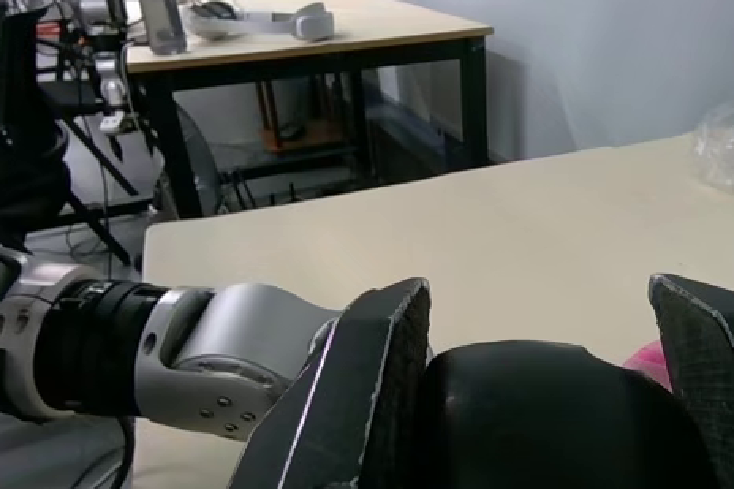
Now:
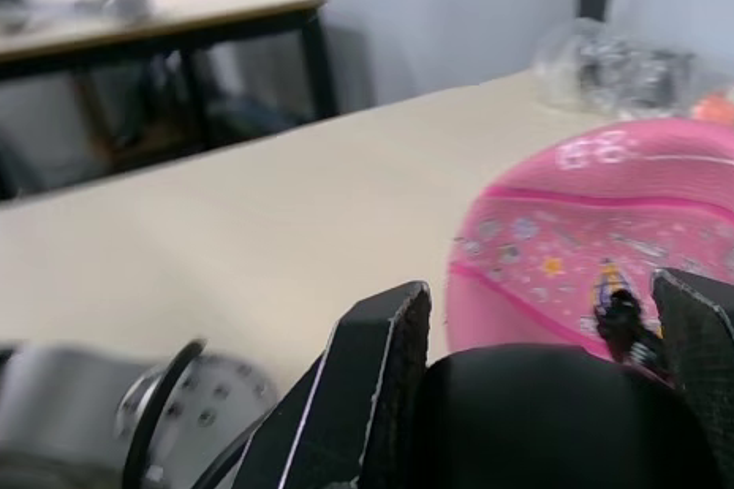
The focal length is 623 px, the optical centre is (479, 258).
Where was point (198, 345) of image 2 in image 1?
hidden
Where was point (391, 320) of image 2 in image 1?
on the gripper
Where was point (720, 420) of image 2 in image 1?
on the gripper
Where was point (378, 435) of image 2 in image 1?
on the gripper
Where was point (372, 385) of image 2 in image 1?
on the gripper
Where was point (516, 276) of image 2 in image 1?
hidden
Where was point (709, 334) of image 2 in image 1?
on the gripper
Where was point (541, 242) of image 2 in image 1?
hidden
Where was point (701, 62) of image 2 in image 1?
out of view
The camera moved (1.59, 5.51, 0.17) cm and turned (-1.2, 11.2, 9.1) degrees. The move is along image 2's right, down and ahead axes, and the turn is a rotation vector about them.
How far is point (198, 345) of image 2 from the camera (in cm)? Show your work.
Same point in image 1: hidden, so can't triangulate
Estimated depth ≈ 23.7 cm
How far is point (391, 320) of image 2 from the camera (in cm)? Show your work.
Same point in image 1: it moves with the camera, so can't triangulate
Estimated depth ≈ 7.5 cm
